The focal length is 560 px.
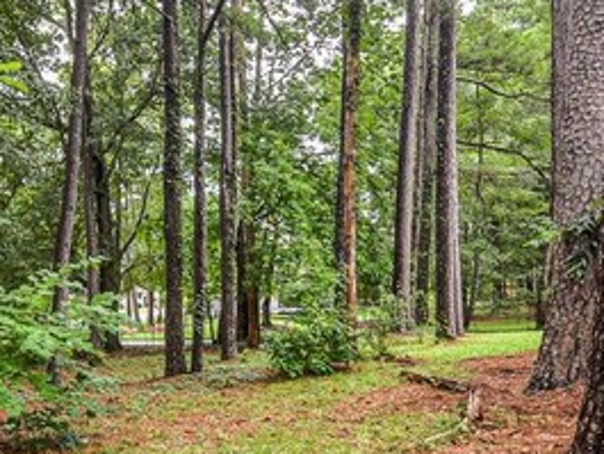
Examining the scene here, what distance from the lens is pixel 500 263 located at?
71.9 feet

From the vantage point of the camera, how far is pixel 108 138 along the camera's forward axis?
12.8 meters

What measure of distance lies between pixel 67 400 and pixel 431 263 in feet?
44.1

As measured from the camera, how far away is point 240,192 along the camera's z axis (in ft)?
40.9

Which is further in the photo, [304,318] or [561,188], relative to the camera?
[304,318]

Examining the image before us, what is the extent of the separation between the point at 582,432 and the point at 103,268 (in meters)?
13.5

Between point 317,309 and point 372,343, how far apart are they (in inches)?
53.8

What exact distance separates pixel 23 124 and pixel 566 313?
627cm

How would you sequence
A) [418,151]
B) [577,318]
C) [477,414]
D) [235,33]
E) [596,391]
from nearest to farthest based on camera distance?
[596,391] → [477,414] → [577,318] → [235,33] → [418,151]

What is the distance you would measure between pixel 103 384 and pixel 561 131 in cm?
476

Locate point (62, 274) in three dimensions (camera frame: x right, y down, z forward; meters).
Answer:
(-2.13, 0.42, 4.64)

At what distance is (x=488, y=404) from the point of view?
5.16 meters

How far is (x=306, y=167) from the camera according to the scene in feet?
54.1

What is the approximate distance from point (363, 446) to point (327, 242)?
1196cm

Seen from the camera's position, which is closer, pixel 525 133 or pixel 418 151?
pixel 418 151

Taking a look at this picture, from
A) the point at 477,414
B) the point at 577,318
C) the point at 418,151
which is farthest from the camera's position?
the point at 418,151

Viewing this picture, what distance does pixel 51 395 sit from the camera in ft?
13.8

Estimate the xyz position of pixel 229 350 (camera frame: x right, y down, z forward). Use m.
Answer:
(-1.52, 2.47, 10.96)

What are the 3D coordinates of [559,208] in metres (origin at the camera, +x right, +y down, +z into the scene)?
(2.23, -0.12, 5.85)

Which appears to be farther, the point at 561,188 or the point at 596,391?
the point at 561,188

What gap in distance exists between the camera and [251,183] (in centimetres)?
1453

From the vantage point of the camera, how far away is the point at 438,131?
12.8m

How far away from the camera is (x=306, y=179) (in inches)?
622
